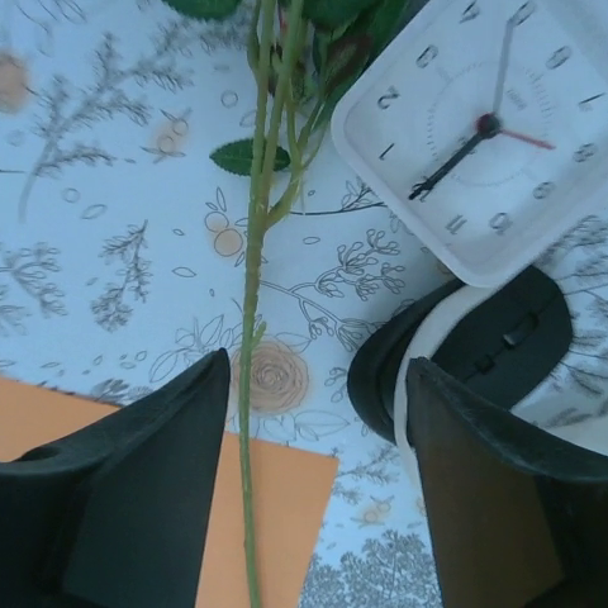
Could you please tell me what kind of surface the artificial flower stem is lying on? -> A floral-patterned surface
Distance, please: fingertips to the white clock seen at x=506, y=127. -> 99 millimetres.
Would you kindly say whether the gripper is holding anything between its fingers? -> No, the gripper does not appear to be holding anything.
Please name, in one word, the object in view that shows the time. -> Clock
